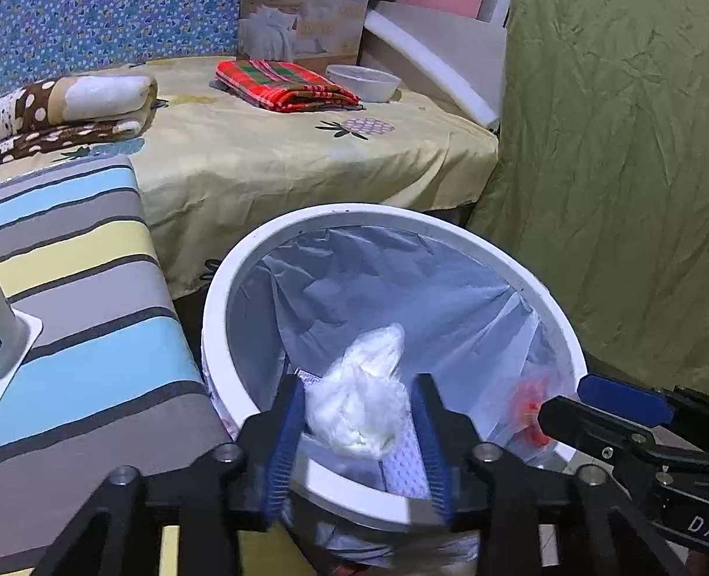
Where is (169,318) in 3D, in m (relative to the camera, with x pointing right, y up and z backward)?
(-0.100, -0.016, -0.177)

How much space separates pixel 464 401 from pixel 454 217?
0.717 m

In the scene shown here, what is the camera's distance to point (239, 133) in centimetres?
56.7

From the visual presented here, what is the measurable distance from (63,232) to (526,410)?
1.176ft

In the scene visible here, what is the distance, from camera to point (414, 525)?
117 mm

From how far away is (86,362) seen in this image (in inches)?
5.50

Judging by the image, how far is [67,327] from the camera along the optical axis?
0.491 ft

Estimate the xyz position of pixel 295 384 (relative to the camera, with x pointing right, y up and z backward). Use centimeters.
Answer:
(-1.9, -3.1, -11.3)

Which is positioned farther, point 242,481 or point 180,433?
point 180,433

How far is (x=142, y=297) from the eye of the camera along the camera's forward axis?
0.588ft

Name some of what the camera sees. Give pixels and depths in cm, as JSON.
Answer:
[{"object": "crumpled plastic wad", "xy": [359, 402], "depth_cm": 14.7}]

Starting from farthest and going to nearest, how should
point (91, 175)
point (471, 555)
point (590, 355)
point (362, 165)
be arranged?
point (590, 355) → point (362, 165) → point (91, 175) → point (471, 555)

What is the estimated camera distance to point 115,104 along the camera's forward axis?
0.462 meters

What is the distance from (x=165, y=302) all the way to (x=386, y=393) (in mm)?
131

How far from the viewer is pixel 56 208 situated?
0.713 feet

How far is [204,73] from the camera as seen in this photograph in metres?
0.929

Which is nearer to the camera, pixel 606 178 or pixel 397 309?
pixel 397 309

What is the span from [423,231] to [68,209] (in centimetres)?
30.0
